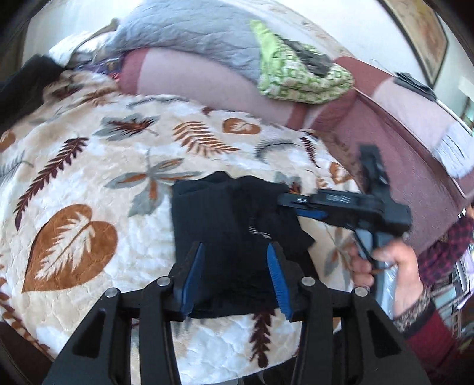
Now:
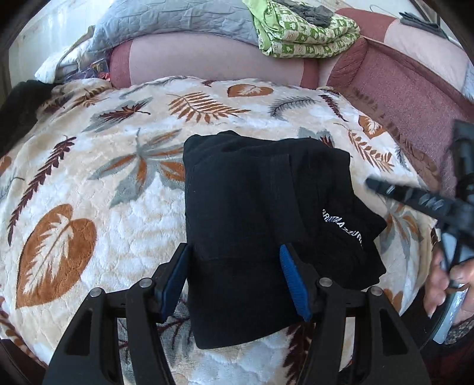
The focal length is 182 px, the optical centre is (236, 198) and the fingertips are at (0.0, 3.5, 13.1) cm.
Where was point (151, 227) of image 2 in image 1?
[164, 237]
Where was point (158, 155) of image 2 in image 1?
[166, 179]
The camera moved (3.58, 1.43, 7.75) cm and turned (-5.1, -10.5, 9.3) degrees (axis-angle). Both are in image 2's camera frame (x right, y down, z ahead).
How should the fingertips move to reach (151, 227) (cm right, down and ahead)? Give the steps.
In image 1: (164, 237)
Lens distortion: small
With the camera's turn undone = (164, 237) rotated by (5.1, 10.5, -9.3) degrees = (206, 227)
Parallax in x = 206 - 151 = 55 px
Pixels from centre = 206 - 236 = -30 px
Depth = (focal length * move right - pixels from centre * move ahead) / parallax = (182 * 3.58 - (-30) * 7.75) / 55 = (651.56 - (-232.5)) / 55 = 884.06 / 55 = 16.1 cm
Right of the camera ~ -8.2 cm
Down from the camera ~ 2.8 cm
From the fingertips = (right, down, depth) - fingertips = (-8.2, 2.8, 16.1) - (0.0, 3.5, 13.1) = (-8.2, -0.7, 3.0) cm
Is that point where the fingertips would close? no
